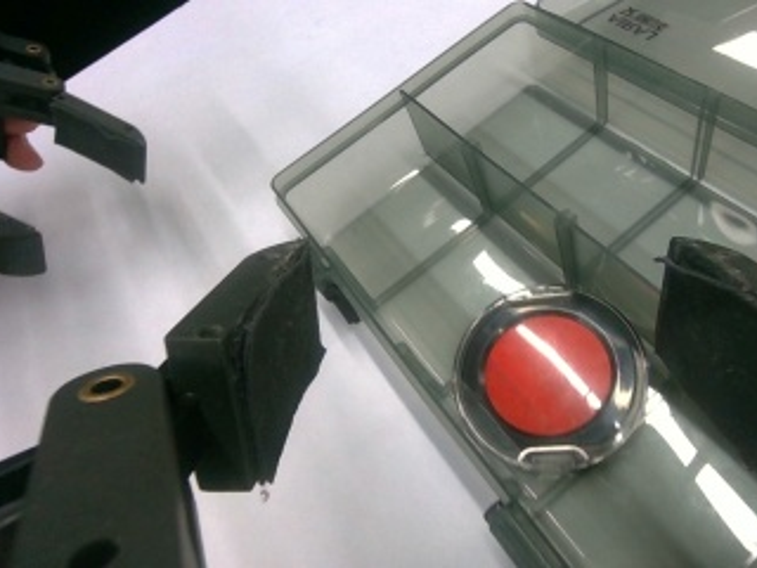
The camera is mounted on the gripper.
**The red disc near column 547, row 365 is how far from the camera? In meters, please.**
0.16

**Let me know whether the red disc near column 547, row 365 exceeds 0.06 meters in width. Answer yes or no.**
No

